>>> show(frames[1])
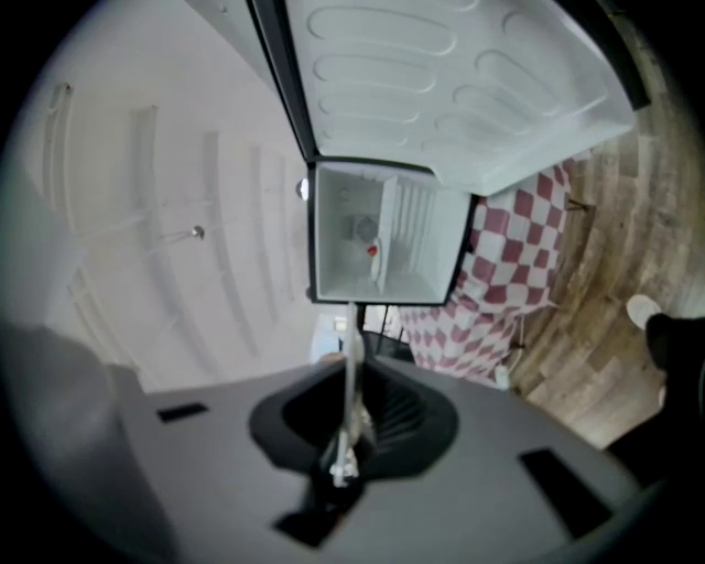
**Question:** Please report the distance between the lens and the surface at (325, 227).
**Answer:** ~482 mm

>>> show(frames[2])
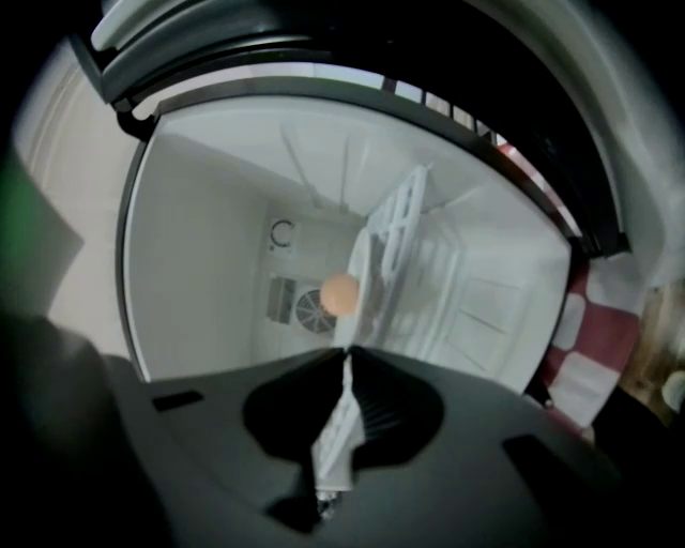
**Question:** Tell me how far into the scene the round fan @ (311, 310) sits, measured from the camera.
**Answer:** ~269 mm

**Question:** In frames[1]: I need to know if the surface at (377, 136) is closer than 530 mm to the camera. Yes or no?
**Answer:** yes

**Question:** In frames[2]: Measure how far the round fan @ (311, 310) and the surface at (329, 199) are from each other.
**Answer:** ~181 mm

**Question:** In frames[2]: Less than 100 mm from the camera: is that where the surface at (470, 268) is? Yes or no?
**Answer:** no

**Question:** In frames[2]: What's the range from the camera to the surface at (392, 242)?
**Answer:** ~119 mm

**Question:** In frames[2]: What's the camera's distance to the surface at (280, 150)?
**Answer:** ~96 mm

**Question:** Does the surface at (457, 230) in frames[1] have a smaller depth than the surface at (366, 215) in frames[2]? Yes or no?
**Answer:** no

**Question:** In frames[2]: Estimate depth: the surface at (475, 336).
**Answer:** ~203 mm

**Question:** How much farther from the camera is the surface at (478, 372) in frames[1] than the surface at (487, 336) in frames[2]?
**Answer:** 427 mm

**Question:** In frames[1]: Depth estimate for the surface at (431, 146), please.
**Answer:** ~240 mm

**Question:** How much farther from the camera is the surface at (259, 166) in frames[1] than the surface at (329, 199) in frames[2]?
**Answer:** 2701 mm

